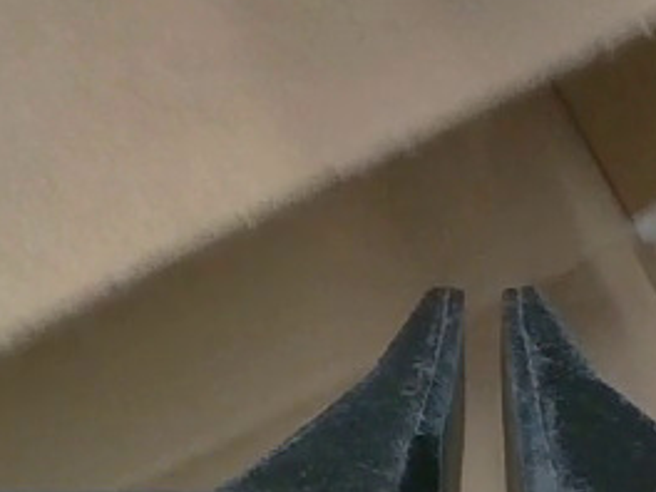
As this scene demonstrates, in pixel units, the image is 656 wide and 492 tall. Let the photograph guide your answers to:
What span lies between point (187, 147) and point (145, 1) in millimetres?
20

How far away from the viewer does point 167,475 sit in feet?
0.69

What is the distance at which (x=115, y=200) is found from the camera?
0.398 feet

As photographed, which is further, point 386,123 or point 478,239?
point 478,239

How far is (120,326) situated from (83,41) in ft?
0.32

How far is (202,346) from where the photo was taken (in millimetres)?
216

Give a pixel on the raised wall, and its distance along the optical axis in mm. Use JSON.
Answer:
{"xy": [165, 105], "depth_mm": 125}

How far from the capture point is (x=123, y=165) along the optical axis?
123mm

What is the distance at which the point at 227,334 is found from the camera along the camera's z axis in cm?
21.6

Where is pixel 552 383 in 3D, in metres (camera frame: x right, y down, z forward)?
(0.022, 0.013, 0.102)

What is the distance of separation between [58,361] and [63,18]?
0.329 feet

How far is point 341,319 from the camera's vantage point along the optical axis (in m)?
0.22

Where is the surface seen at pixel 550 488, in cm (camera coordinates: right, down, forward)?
(1.7, 1.8, 7.9)

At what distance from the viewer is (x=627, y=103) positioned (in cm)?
20.9

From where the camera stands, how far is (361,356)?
21.4 centimetres

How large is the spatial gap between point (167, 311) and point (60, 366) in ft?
0.07

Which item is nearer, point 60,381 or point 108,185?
point 108,185
